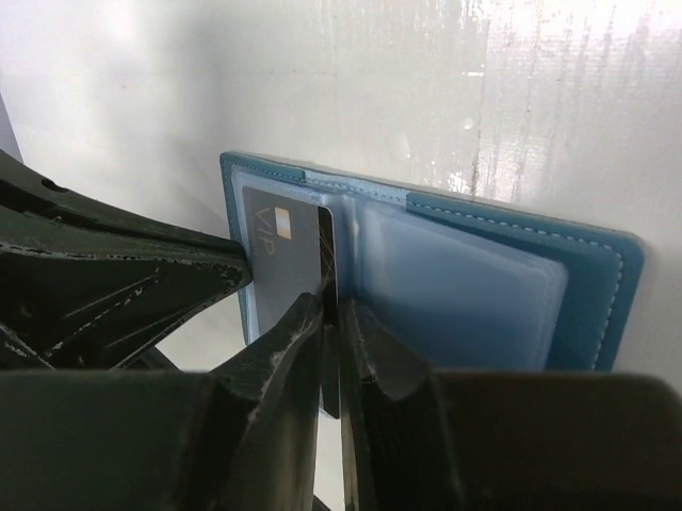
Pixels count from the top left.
Tell me if point column 189, row 187 is farther away than point column 659, row 362.
A: Yes
B: No
A
Tell me if point column 341, row 162 is farther away than point column 21, row 477.
A: No
B: Yes
B
Tell me if point column 343, row 171 is farther away than point column 595, row 291.
A: Yes
B: No
A
How far away from the viewer does point column 100, row 278 sit?
A: 12.7 in
B: 8.8 in
C: 6.1 in
C
How far do you reckon point column 659, row 362 is from point column 189, row 187?
A: 14.3 in
B: 8.0 in
C: 4.5 in
D: 2.5 in
B
Taking depth into account, what's the distance between point column 343, row 171 and point column 21, row 477?
A: 4.7 in
B: 8.6 in
C: 2.6 in
A
